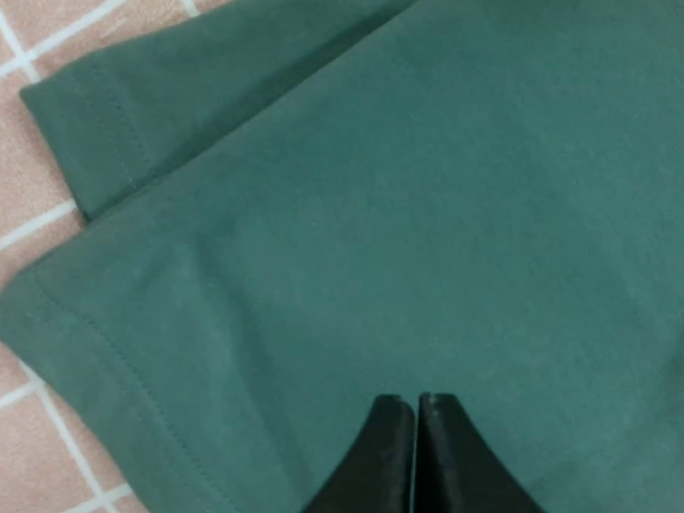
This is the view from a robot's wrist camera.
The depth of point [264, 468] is 20 cm.
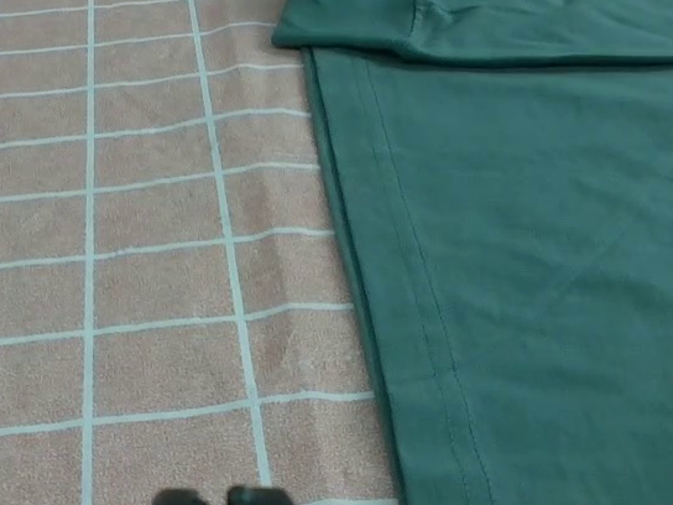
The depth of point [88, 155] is 42 cm.
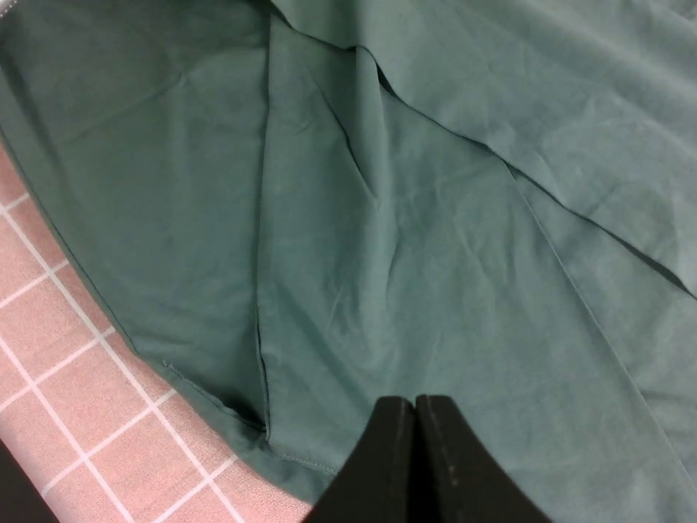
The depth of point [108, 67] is 43 cm.
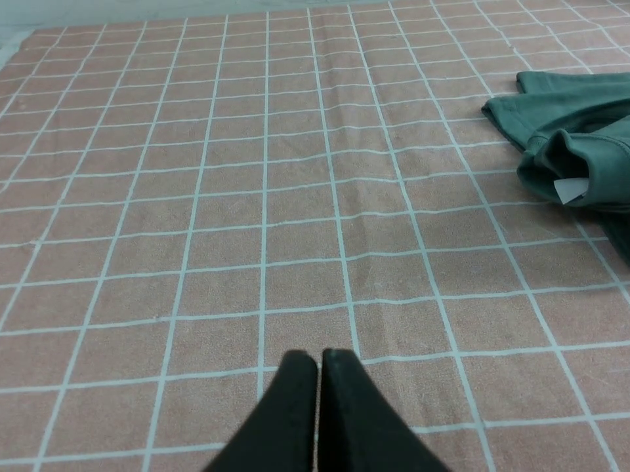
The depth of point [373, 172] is 42 cm.
